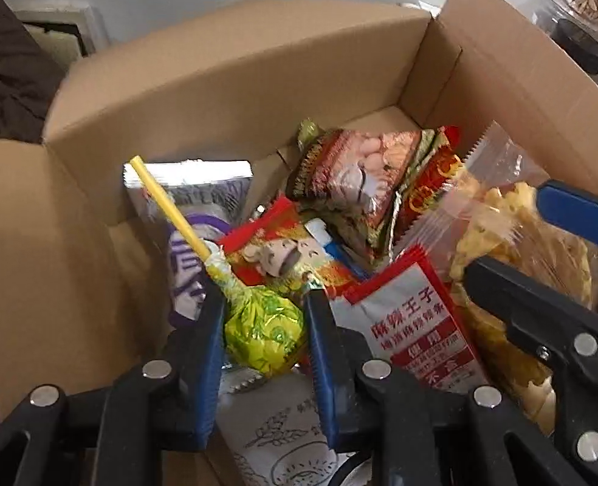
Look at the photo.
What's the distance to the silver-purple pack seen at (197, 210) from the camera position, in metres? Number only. 0.153
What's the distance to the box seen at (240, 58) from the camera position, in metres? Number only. 0.153
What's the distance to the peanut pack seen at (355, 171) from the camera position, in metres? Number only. 0.160
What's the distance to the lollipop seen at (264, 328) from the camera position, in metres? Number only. 0.101
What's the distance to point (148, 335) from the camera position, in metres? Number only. 0.173
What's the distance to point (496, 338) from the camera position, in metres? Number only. 0.129
